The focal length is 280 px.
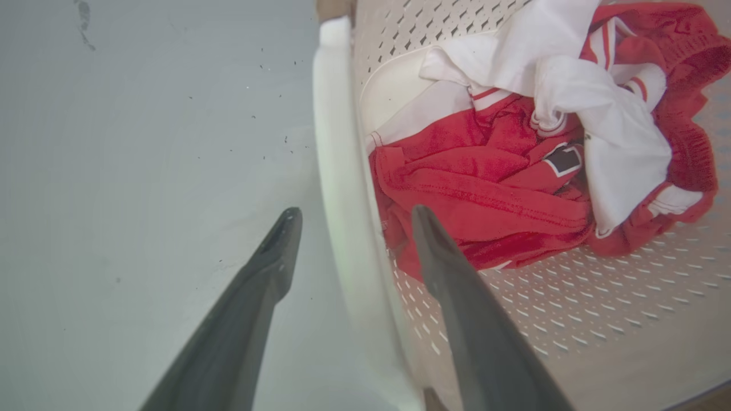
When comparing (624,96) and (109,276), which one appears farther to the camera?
(109,276)

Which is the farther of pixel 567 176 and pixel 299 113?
pixel 299 113

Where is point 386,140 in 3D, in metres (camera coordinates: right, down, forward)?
(0.018, -0.049, 0.241)

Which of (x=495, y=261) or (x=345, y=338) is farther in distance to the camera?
(x=345, y=338)

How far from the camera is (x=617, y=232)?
22.1 cm

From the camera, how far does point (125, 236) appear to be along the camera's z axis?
254 mm

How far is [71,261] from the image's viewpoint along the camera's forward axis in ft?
0.84

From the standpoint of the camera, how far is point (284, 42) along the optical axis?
239 millimetres

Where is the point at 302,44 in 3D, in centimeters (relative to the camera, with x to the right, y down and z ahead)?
(-5.4, -13.2, 23.9)

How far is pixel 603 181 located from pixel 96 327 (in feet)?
1.51

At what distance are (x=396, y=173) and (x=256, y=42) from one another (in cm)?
16.5

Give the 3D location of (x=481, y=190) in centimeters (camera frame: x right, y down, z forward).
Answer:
(8.7, -0.5, 21.0)

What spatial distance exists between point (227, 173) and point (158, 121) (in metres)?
0.07

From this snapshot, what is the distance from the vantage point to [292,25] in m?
0.24

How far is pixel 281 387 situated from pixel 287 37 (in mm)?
343

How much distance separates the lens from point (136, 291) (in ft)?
0.85

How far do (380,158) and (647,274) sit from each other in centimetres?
22.8

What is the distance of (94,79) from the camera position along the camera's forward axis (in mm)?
237

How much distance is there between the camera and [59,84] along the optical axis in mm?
236

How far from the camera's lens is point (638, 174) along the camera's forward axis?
192 mm

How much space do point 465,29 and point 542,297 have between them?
0.713 ft
